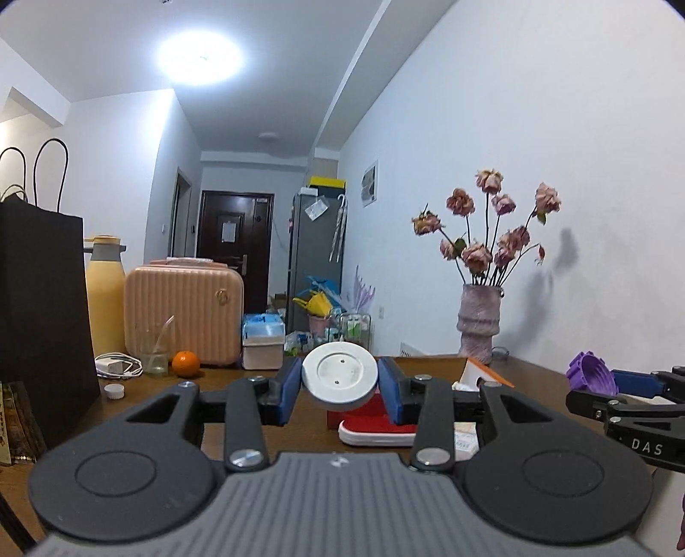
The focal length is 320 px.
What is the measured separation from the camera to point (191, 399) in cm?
8.3

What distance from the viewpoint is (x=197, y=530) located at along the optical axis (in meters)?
0.037

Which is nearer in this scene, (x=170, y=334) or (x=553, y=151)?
(x=170, y=334)

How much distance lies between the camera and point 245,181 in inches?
186.95

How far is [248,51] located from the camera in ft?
6.548

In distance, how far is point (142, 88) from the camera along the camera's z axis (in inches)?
90.95

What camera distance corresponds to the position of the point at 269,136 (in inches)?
151.22

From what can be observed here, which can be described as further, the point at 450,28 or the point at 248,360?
the point at 450,28

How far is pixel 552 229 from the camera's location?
0.832 m

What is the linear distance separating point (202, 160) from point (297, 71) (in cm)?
266.6

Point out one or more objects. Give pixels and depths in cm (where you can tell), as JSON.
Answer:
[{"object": "glass", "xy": [154, 347]}, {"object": "pink case", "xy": [184, 312], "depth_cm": 67.4}, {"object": "yellow flask", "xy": [105, 300], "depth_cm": 61.5}, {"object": "black paper bag", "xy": [43, 317]}]

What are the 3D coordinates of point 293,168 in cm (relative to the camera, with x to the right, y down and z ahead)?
(-78.4, -186.6, 483.0)

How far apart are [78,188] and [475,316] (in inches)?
134.29

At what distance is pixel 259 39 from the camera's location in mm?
1856

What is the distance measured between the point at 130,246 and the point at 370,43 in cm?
258.2

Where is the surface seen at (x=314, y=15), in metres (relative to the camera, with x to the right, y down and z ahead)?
(-0.187, -1.841, 1.598)

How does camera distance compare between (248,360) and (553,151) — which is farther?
(553,151)

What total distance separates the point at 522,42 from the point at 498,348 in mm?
1177
